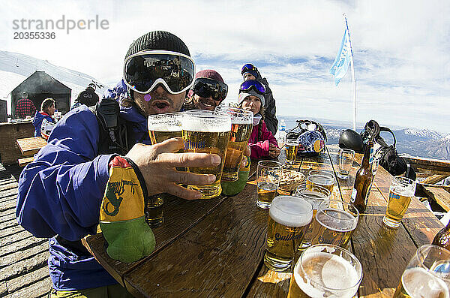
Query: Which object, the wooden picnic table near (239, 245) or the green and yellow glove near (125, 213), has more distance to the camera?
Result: The wooden picnic table
